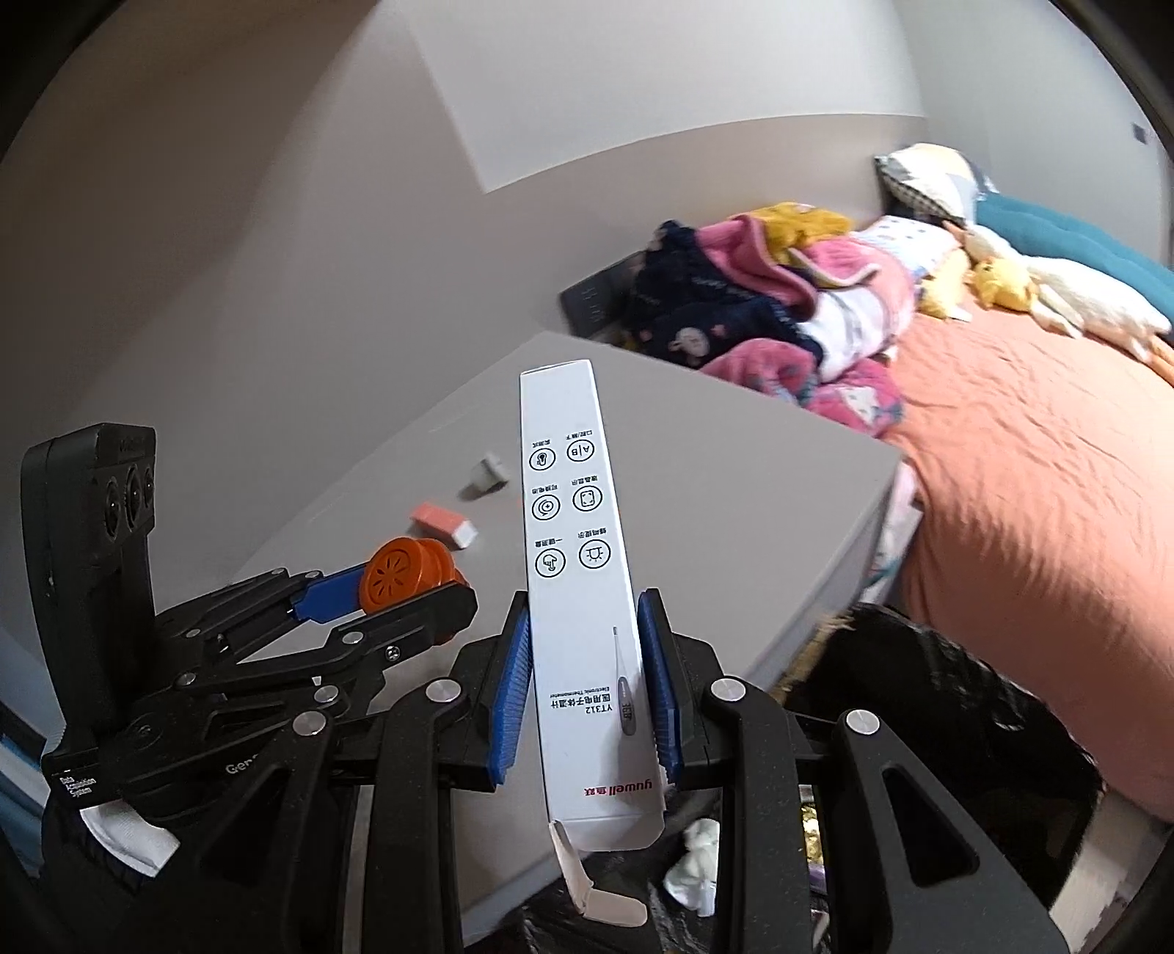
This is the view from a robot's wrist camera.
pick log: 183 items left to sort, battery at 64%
Q1. What's the distance to the long white thermometer box located at (577,558) from the camera position? Reply in plain English.
A1. It's roughly 113 millimetres from the lens.

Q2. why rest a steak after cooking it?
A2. so the juices redistribute

Q3. How wide do my fingers need to spread to hold the long white thermometer box located at (577,558)? Reply in plain English.
A3. My estimate is 26 millimetres.

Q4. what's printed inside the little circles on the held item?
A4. simple black line icons

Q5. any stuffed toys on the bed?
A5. Yes, there are plush toys lying on it.

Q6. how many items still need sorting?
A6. 183 items

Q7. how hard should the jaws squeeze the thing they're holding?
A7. gently, thin carton could crush

